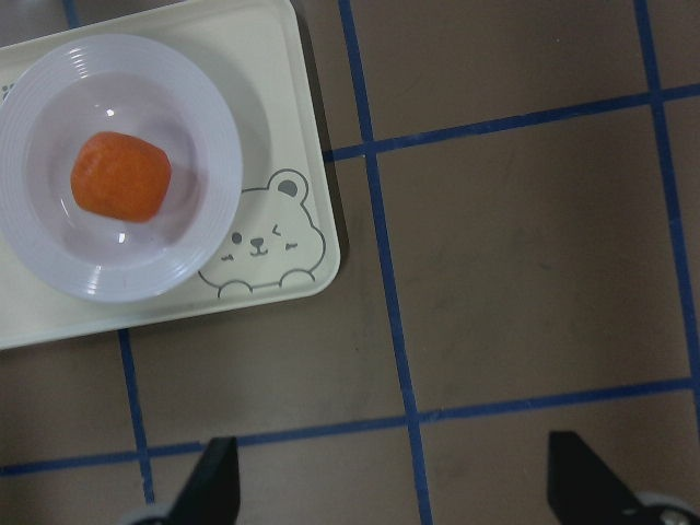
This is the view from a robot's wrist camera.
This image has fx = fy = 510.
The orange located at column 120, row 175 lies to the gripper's left.
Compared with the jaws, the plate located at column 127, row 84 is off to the left.
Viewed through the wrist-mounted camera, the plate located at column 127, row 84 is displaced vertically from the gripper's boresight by 0.180 m up.
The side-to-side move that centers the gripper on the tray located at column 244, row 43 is 0.106 m to the left.
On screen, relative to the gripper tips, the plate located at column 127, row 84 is higher.
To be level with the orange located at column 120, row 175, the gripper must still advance 0.255 m.
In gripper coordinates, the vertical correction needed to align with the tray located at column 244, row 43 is 0.214 m up.
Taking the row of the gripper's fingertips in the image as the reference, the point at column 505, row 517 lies below it.
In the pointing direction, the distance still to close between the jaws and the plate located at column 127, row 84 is 0.301 m.
